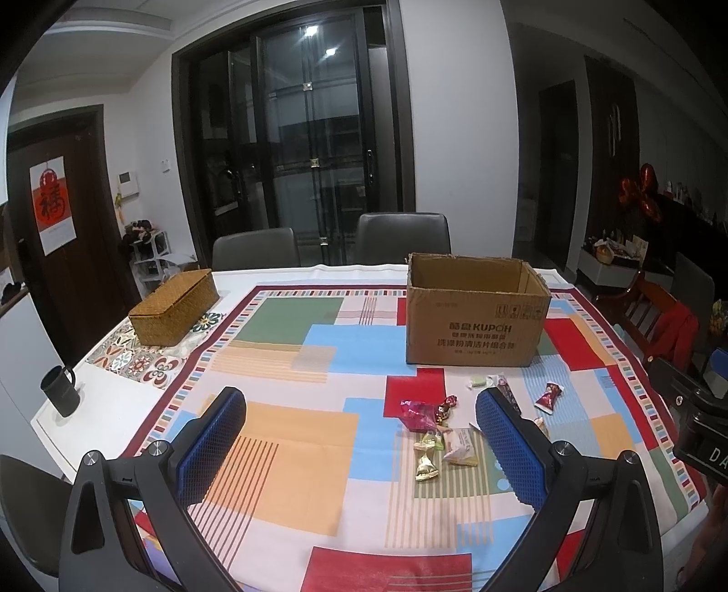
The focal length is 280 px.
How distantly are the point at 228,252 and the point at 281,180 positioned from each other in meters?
0.842

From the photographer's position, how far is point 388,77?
117.4 centimetres

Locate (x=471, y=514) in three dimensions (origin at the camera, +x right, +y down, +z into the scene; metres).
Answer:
(0.130, 0.240, 0.246)

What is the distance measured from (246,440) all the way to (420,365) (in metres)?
0.314

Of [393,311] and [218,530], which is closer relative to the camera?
[218,530]

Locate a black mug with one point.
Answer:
[62,390]

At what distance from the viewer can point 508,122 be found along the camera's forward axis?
110.7 cm

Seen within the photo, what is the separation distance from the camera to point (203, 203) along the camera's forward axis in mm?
1777

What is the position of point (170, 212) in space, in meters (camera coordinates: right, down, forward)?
(-1.453, -0.742, 1.685)

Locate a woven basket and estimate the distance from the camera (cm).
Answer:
(175, 306), 58.3 cm

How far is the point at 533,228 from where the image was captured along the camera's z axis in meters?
3.123

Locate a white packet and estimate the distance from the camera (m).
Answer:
(461, 447), 0.302 m

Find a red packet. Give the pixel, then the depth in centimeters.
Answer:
(551, 397), 35.3 centimeters

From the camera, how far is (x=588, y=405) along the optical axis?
0.338m

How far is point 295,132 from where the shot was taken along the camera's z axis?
1429mm

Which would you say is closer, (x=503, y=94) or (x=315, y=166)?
(x=503, y=94)

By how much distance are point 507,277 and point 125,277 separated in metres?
2.429

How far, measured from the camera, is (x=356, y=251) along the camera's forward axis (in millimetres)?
1134

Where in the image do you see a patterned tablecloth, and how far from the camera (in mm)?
(282, 437), 367 mm

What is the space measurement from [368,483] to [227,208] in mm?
2351

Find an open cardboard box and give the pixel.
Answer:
(476, 319)

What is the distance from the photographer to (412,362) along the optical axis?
18.89 inches

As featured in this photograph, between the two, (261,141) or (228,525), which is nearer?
(228,525)
